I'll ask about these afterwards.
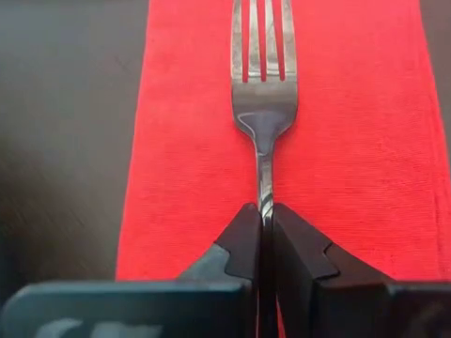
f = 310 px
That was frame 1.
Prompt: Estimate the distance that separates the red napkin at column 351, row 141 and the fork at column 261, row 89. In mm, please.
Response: 38 mm

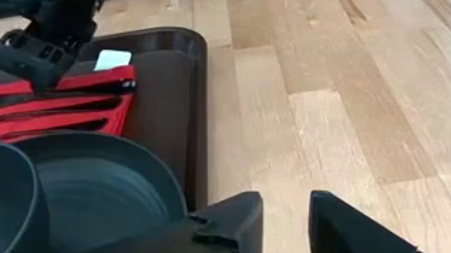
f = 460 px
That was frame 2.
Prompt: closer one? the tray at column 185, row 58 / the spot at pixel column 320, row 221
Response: The spot at pixel column 320, row 221

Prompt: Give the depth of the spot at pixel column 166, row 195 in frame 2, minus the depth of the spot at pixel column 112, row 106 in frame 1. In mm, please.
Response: 199 mm

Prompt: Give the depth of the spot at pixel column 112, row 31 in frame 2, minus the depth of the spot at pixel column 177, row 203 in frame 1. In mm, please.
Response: 505 mm

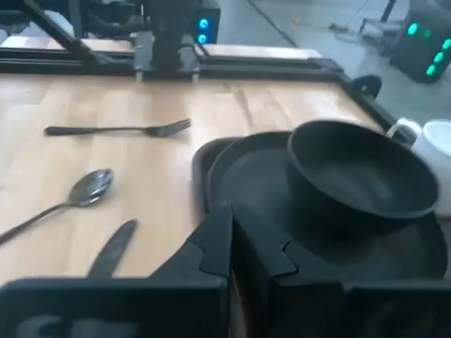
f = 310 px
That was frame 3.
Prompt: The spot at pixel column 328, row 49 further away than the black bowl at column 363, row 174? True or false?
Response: True

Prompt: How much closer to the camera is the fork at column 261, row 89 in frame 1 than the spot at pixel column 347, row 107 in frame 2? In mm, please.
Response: 310 mm

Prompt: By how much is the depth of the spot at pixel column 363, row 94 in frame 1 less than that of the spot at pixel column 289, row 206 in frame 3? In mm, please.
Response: 257 mm

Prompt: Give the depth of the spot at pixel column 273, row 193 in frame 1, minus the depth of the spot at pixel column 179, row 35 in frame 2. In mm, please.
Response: -428 mm

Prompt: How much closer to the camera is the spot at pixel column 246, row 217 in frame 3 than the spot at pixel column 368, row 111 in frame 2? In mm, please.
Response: 321 mm

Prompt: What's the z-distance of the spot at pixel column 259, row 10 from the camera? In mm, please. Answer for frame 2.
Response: 596 mm

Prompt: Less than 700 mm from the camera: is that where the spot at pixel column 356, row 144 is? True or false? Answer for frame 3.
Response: True

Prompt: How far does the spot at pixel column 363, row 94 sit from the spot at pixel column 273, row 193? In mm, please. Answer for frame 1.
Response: 50 mm

